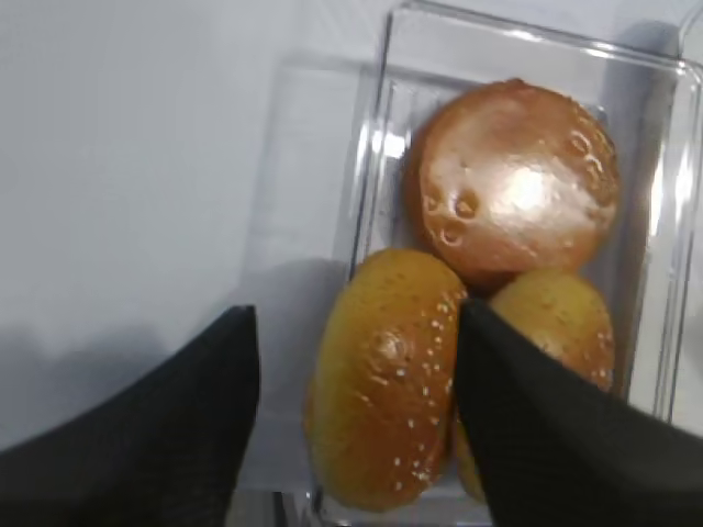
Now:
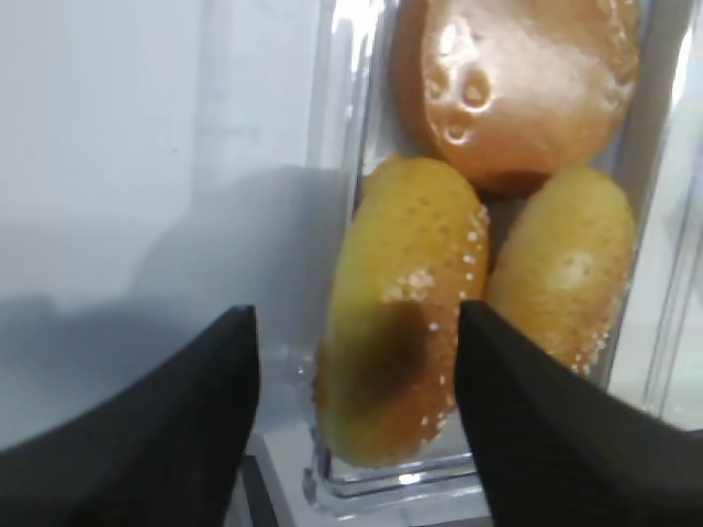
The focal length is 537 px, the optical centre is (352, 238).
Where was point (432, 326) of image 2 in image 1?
[401, 373]
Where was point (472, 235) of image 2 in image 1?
[443, 307]
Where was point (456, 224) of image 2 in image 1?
[427, 296]
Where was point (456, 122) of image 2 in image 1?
[450, 229]
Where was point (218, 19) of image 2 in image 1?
[273, 151]
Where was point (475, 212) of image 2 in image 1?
[450, 291]
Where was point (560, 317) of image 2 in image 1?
hidden
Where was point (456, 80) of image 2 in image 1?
[450, 197]
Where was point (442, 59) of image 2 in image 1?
[437, 181]
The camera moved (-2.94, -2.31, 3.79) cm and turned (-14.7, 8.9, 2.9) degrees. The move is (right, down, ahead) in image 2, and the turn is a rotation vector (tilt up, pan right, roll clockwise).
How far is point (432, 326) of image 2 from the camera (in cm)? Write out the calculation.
Same point in image 1: (401, 373)
Lens distortion: small
With the camera's turn undone = (401, 373) rotated by (14.7, -8.9, -2.9) degrees = (320, 232)
Shift in x = 320 - 432 = -112 px
Pixels from centre = 320 - 352 = -32 px
Depth = (focal length * move right - pixels from centre * move ahead) / shift = (537 * (-2.94) - (-32) * 3.79) / (-112) = (-1578.78 - (-121.28)) / (-112) = -1457.5 / (-112) = 13.0 cm
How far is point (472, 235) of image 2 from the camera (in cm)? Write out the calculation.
Same point in image 1: (443, 307)
Lens distortion: small
With the camera's turn undone = (443, 307) rotated by (14.7, -8.9, -2.9) degrees = (358, 166)
Shift in x = 358 - 472 = -114 px
Pixels from centre = 358 - 352 = 6 px
Depth = (focal length * move right - pixels from centre * move ahead) / shift = (537 * (-2.94) - 6 * 3.79) / (-114) = (-1578.78 - 22.74) / (-114) = -1601.52 / (-114) = 14.0 cm
